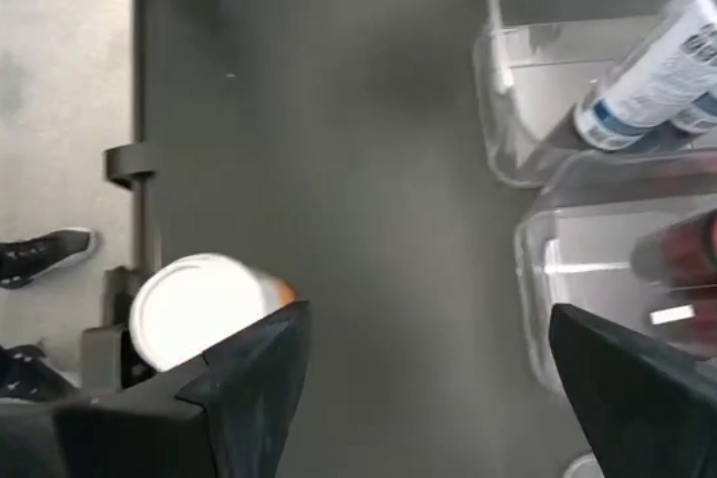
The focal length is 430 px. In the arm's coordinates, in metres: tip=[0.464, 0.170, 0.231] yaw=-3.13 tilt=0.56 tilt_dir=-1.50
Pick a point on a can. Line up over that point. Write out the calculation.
Can: at (713, 33)
Where the gripper would land: (415, 324)
Offset right in the picture ≈ 0.154 m
Offset up in the picture ≈ 0.148 m
Picture right, in the arm's axes = (cos(yaw), sin(yaw)) = (cos(-3.13), sin(-3.13)) = (-1.000, -0.012)
Picture up, in the arm's axes = (-sin(yaw), cos(yaw)) = (0.012, -1.000)
Move = offset right × picture right + offset up × picture up = 0.154 × (-1.000, -0.012) + 0.148 × (0.012, -1.000) = (-0.152, -0.150) m
Goal = tip + move = (0.464, 0.170) + (-0.152, -0.150) = (0.312, 0.020) m
Distance to move = √((-0.152)² + (-0.150)²) = 0.214 m
Lined up already (within 0.02 m)? 0.214 ≥ 0.02, so no
